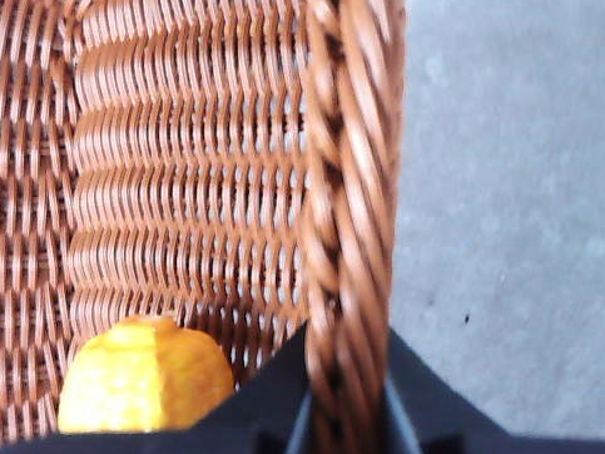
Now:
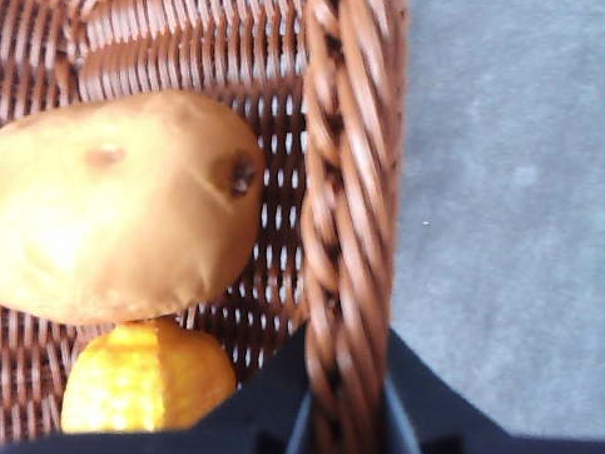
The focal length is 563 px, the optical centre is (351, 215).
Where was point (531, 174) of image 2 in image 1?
[601, 247]
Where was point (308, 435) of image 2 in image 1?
on the gripper
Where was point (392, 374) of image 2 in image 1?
on the gripper
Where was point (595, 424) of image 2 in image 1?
out of view
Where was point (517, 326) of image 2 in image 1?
[586, 376]
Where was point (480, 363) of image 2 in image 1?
[550, 405]
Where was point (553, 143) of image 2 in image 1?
out of view
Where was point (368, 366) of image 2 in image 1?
on the gripper
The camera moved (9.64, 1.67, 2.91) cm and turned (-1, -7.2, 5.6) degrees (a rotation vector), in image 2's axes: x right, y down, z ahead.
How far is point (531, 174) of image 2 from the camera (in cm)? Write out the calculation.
Match in image 1: (601, 247)
Lens distortion: small
Without the rotation = (601, 247) rotated by (1, 7.2, -5.6) degrees = (693, 209)
Parallax in x = 693 - 531 = 162 px
Pixels from centre = 693 - 351 = 342 px
Depth = (focal length * move right - pixels from centre * move ahead) / parallax = (563 * 9.64 - 342 * 2.91) / 162 = (5427.32 - 995.22) / 162 = 4432.1 / 162 = 27.4 cm
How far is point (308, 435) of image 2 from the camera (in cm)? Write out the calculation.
Match in image 1: it moves with the camera, so can't triangulate
Depth by eye: about 8.5 cm
